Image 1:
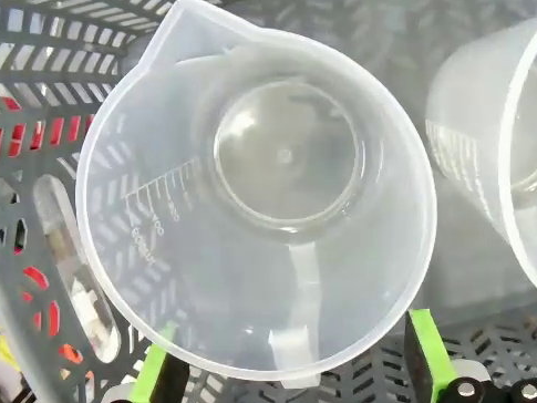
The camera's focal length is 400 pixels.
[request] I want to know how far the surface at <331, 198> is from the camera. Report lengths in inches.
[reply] 7.7 inches
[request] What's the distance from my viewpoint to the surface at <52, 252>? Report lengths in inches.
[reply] 5.5 inches
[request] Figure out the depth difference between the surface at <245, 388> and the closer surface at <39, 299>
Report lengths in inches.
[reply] 3.6 inches
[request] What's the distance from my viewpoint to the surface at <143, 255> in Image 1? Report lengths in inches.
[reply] 4.7 inches
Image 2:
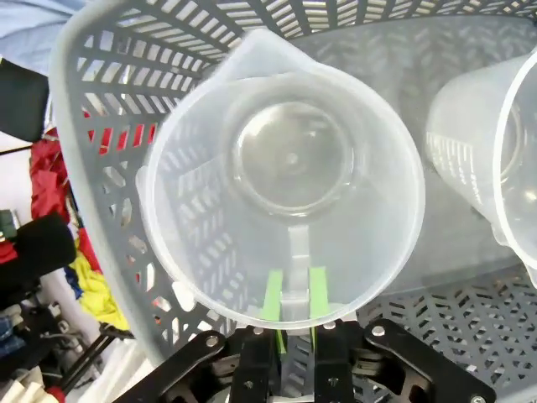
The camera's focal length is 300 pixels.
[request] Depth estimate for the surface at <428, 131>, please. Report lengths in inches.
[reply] 7.0 inches
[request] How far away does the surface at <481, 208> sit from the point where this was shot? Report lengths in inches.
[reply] 4.5 inches
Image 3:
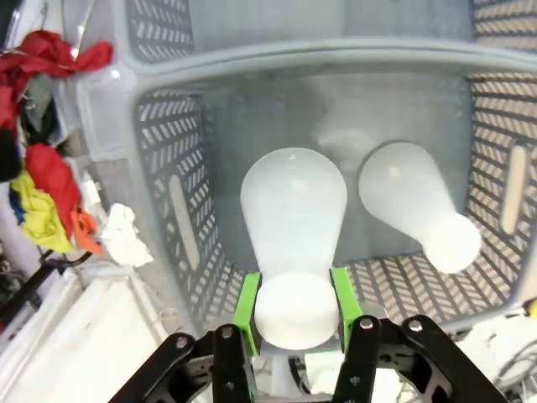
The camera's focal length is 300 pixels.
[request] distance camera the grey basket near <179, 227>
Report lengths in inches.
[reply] 9.1 inches
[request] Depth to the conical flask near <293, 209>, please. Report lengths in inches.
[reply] 6.9 inches
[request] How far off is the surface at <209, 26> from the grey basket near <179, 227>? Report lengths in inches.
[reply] 7.2 inches
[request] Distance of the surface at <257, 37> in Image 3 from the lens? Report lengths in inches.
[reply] 9.7 inches
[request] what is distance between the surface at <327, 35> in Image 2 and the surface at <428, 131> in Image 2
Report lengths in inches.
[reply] 3.6 inches
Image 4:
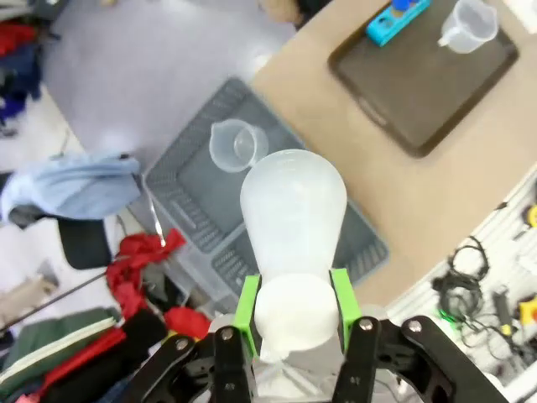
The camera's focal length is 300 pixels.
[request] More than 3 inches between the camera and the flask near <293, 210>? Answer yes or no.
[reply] Yes
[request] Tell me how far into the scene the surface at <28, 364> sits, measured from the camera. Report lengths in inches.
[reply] 30.7 inches
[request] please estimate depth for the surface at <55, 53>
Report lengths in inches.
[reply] 72.3 inches
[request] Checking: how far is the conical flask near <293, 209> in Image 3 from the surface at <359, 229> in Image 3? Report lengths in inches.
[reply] 6.7 inches
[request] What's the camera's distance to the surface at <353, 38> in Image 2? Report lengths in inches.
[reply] 6.9 inches
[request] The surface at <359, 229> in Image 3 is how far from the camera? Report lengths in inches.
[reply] 12.6 inches
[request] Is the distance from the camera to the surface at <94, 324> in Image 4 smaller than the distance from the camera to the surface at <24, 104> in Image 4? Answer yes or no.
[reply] Yes
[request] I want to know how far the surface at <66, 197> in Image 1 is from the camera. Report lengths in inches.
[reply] 6.0 inches
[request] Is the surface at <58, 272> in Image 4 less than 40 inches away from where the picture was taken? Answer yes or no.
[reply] No
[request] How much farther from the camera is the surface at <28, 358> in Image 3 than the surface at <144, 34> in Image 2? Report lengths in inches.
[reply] 31.0 inches
